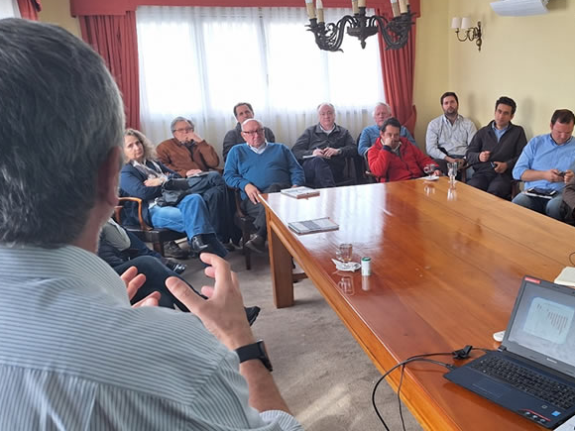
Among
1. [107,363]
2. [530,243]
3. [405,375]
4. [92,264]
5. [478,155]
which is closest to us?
[107,363]

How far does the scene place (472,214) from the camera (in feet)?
8.40

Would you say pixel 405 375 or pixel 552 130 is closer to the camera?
pixel 405 375

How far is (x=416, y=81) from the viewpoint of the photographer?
230 inches

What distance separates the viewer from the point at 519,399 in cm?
108

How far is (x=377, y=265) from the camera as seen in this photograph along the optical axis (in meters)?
1.93

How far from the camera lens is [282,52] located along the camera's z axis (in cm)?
534

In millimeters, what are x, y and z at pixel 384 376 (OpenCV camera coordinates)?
(257, 427, 1327)

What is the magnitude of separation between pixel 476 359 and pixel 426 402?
7.7 inches

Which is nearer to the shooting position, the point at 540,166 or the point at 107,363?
the point at 107,363

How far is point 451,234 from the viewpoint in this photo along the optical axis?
225 cm

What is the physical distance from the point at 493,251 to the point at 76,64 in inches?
71.0

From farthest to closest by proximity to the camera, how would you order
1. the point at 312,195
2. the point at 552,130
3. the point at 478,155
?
the point at 478,155 > the point at 552,130 > the point at 312,195

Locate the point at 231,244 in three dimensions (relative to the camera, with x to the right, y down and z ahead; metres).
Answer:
(-0.49, 0.25, 4.41)

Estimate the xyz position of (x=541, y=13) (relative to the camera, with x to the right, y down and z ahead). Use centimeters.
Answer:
(224, -178, 439)

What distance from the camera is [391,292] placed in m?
1.69

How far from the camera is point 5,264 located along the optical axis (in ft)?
1.83

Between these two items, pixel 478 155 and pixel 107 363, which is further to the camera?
pixel 478 155

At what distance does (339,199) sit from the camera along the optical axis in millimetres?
3023

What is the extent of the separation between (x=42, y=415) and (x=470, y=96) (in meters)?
5.79

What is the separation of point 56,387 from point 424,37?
598 centimetres

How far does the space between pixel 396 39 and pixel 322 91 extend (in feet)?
8.28

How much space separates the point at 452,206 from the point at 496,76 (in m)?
3.04
